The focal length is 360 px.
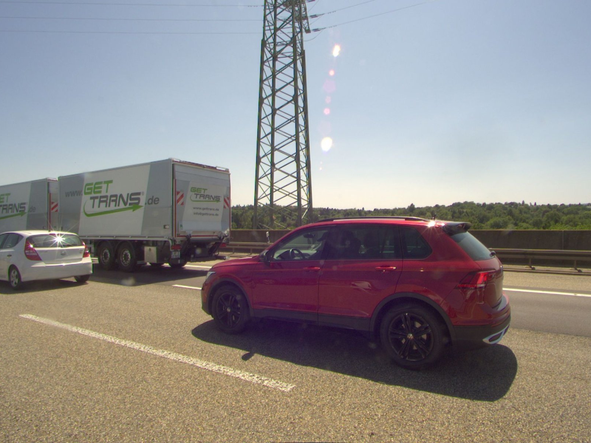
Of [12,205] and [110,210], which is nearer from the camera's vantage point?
[110,210]

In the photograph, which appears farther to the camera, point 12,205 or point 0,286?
point 12,205

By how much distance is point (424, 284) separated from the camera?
374 cm

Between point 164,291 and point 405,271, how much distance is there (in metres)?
6.90

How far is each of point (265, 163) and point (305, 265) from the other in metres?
44.4

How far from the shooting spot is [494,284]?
3.67 metres

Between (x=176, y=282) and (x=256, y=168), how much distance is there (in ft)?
128

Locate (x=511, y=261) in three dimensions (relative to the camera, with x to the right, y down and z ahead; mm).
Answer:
(8459, 1519, 13876)

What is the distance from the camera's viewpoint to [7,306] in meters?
7.29

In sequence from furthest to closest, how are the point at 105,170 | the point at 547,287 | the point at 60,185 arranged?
the point at 60,185, the point at 105,170, the point at 547,287

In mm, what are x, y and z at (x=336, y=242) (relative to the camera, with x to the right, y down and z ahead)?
(515, 259, 4540)

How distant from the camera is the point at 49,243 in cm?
981

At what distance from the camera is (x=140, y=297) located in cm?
821

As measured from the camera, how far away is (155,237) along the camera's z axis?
39.9ft

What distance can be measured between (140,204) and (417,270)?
11.0 metres

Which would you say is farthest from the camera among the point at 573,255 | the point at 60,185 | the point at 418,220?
the point at 60,185

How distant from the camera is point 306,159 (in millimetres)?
49490

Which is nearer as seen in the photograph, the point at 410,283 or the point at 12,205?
the point at 410,283

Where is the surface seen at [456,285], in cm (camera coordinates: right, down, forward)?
(165, 63, 365)

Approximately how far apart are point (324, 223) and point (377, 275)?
1091 mm

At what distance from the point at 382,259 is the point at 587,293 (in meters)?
7.55

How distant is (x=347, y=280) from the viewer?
4.21 metres

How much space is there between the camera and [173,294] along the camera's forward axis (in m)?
8.56
